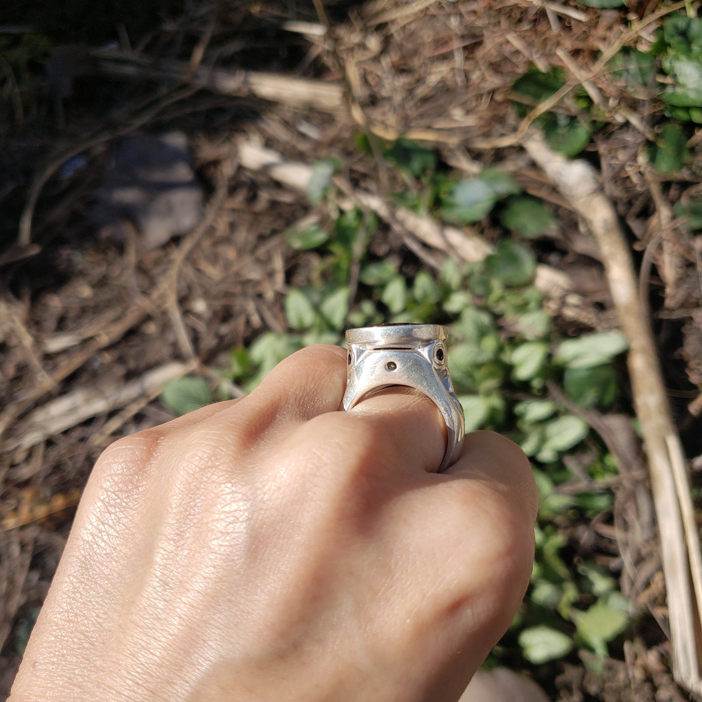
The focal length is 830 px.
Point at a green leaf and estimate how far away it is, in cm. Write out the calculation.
Location: (590, 350)
Endpoints: (553, 359), (626, 341)
Size in pixels = √((626 - 553)² + (359 - 341)²) = 75 px
Physical size ≈ 4.3 cm
Distance = focal length × physical size / size in pixels = 830 × 4.3 / 75 = 47.6 cm
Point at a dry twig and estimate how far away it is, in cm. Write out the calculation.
Location: (416, 225)
Endpoints: (239, 149), (590, 315)
Size in pixels = √((590 - 239)² + (315 - 149)²) = 388 px
Physical size ≈ 25.4 cm
Distance = focal length × physical size / size in pixels = 830 × 25.4 / 388 = 54.3 cm
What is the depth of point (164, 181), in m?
0.605
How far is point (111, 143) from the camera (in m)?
0.624
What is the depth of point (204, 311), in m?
0.570
